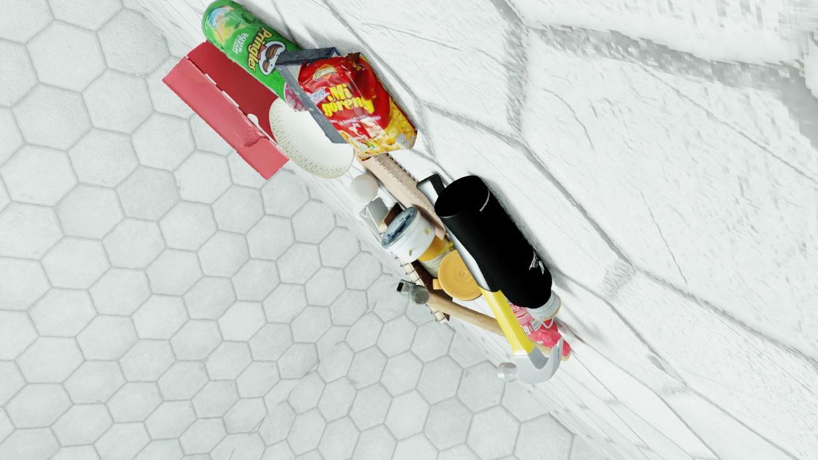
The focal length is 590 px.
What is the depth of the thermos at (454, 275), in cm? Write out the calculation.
Edges: (447, 254), (475, 299)
True span across the line of sight ~ 8.9 cm
Span in the image = sqrt((475 - 447)**2 + (299 - 254)**2) = 53 px
Depth = focal length * true span / span in the image = 590 * 8.9 / 53 = 99.1 cm
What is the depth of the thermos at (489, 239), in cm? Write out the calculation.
Edges: (453, 181), (546, 320)
True span across the line of sight ~ 19.6 cm
Span in the image = sqrt((546 - 453)**2 + (320 - 181)**2) = 167 px
Depth = focal length * true span / span in the image = 590 * 19.6 / 167 = 69.2 cm
